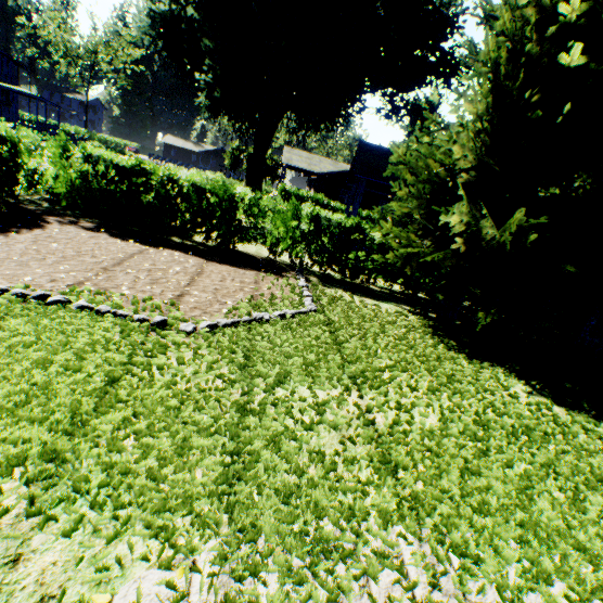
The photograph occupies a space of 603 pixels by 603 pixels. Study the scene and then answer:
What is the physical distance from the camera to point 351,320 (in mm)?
6933

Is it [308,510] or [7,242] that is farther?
[7,242]

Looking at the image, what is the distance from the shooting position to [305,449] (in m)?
3.16

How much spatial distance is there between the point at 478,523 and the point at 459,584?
0.60m

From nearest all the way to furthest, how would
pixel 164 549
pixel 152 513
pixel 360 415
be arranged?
pixel 164 549, pixel 152 513, pixel 360 415

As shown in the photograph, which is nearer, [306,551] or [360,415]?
[306,551]

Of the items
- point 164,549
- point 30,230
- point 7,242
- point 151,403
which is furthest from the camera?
point 30,230

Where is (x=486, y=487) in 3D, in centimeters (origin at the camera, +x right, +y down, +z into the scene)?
(174, 176, 329)

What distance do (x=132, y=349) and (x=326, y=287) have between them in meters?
6.00

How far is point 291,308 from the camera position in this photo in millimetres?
6586

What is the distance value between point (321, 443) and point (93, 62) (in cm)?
8581

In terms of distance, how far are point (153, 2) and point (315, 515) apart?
101ft

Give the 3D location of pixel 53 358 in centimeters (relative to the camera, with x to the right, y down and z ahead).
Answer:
(-240, 55, 325)

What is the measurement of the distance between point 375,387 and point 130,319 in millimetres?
3363

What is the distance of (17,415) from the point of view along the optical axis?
99.2 inches

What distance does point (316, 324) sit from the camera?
6.21m

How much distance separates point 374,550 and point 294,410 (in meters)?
1.55

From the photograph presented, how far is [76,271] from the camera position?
18.5 feet

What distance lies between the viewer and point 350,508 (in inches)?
105

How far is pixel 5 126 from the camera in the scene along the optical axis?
7.92 meters

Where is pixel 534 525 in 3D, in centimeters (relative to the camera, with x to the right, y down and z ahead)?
(199, 193, 300)

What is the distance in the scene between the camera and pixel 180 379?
3.62 metres

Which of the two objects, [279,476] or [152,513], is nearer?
[152,513]
